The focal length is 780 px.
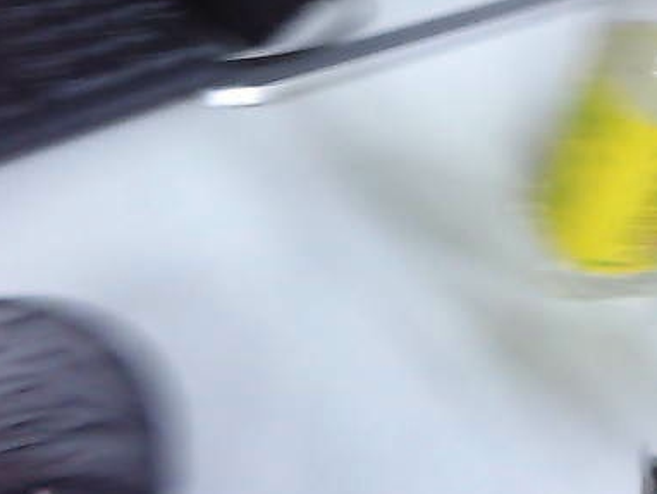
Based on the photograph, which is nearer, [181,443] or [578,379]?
[181,443]

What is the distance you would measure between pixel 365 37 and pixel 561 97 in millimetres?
113

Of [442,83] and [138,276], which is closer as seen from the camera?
[138,276]

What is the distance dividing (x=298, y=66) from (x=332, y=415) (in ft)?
0.621

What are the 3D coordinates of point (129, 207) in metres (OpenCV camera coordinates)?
(-0.082, -0.017, 0.338)

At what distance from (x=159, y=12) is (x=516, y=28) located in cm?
20.5

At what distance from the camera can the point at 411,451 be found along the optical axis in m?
0.279

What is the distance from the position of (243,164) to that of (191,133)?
3.0 centimetres

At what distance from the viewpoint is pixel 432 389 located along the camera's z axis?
295 millimetres

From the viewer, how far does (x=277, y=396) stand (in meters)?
0.289

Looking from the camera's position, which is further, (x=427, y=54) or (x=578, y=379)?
(x=427, y=54)

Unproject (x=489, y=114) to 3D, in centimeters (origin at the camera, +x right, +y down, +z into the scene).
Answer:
(8.4, -6.9, 39.8)

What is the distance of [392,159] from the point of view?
1.217ft

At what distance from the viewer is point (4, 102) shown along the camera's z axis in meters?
0.336

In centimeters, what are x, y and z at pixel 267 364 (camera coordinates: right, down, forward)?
(-2.2, 4.3, 29.7)

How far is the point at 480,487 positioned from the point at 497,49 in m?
0.258

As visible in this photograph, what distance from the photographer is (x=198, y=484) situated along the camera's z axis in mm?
267

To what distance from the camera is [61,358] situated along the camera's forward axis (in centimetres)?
20.6

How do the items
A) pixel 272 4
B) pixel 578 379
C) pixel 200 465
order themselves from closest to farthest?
pixel 200 465, pixel 578 379, pixel 272 4

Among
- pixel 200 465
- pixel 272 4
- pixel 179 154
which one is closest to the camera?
pixel 200 465

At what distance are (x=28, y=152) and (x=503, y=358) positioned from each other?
21.8 centimetres

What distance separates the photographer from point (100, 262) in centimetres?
31.9

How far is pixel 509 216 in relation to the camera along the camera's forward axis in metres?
0.354
